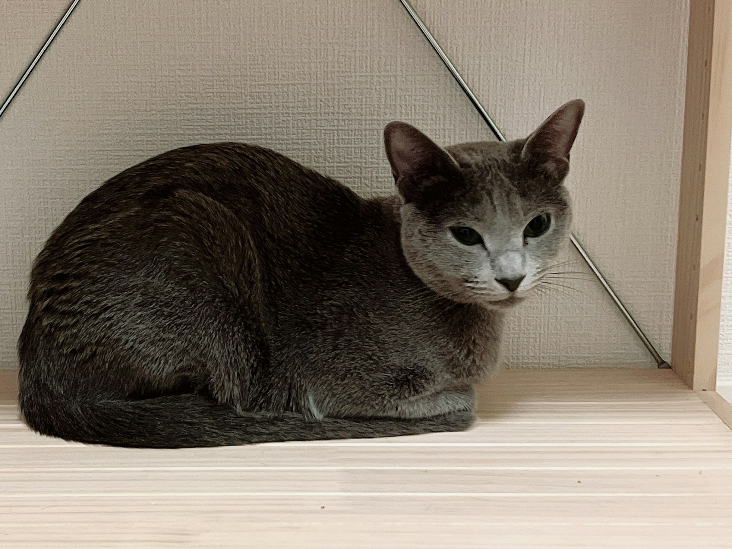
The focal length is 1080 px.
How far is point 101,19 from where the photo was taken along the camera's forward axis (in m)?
1.22

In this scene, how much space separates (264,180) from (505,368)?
411mm

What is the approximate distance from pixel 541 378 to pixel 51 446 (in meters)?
0.59

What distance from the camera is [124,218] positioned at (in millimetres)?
1086

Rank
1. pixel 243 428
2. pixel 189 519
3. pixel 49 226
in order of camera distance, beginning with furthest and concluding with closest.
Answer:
pixel 49 226 → pixel 243 428 → pixel 189 519

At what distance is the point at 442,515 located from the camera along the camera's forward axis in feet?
3.04

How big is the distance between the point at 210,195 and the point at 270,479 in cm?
31

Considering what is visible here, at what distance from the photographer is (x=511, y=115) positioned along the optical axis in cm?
130

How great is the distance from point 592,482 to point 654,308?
1.33 ft

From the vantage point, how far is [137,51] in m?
1.23

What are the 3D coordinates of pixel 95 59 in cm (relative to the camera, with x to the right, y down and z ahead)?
(-31, -25, 122)

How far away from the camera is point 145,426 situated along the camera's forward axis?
104cm

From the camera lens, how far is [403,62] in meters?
1.26

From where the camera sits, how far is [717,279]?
1.27 meters

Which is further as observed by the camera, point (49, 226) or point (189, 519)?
point (49, 226)

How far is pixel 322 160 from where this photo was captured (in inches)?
50.5

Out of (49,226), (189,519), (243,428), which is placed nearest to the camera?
(189,519)

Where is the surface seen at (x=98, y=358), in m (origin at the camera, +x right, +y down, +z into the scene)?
(-0.27, 0.08, 1.06)

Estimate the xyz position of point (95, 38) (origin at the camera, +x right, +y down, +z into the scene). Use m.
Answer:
(-0.31, -0.27, 1.22)

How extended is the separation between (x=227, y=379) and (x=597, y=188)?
0.52 m

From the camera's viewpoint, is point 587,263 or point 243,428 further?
point 587,263

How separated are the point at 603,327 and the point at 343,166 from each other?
0.38 meters
